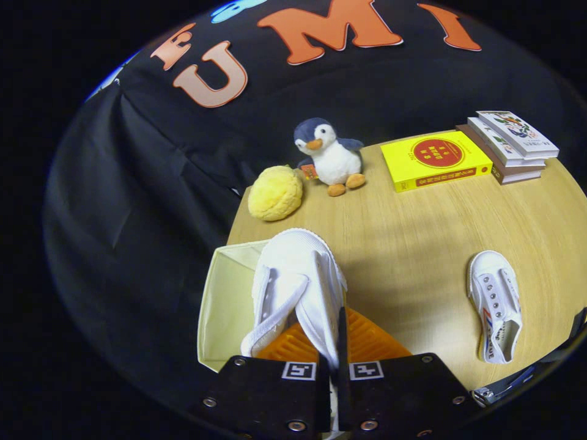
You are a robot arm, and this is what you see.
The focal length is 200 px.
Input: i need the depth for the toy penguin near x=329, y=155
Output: 44.1 cm
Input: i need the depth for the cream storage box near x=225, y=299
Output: 33.7 cm
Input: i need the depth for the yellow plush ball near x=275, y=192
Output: 48.7 cm
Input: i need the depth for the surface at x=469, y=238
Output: 26.2 cm
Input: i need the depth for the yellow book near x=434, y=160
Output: 36.1 cm
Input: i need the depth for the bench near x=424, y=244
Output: 31.4 cm
